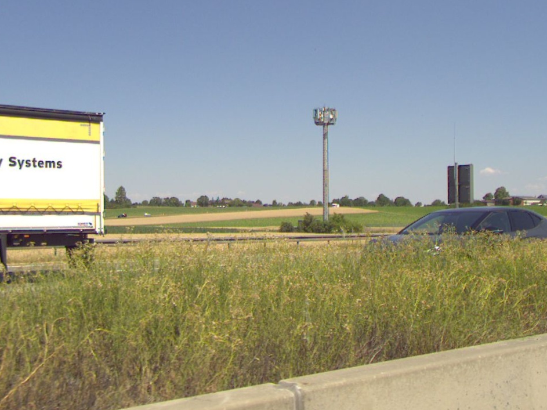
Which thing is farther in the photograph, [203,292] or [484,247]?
[484,247]

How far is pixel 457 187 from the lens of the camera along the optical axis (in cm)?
3978

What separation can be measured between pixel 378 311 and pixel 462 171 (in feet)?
124

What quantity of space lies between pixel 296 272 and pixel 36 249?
6.02 ft

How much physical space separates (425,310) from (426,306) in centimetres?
23

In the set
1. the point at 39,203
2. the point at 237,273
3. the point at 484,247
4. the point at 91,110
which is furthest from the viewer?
the point at 91,110

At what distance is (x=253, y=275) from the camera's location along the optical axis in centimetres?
386

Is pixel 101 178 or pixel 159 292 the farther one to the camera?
pixel 101 178

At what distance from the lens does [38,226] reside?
42.0ft

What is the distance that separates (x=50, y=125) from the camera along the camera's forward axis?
13017mm

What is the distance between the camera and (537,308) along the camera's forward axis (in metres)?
3.85

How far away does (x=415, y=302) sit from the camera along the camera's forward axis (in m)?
3.33

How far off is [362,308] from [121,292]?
147 centimetres

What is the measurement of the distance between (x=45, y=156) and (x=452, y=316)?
11.8 metres

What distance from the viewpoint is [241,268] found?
361 cm

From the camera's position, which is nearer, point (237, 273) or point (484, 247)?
point (237, 273)

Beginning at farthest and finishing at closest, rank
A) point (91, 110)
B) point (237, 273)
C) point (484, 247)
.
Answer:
point (91, 110)
point (484, 247)
point (237, 273)

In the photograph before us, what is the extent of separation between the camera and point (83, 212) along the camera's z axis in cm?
1344

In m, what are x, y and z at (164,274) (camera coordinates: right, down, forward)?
(-0.67, 0.41, 3.43)

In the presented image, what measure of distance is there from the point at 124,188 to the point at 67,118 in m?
2.13

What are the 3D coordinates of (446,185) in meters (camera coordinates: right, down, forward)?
(11.66, -1.31, 40.44)

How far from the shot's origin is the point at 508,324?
10.4ft

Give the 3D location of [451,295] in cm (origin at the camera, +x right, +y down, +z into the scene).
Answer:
(95, 47, 320)
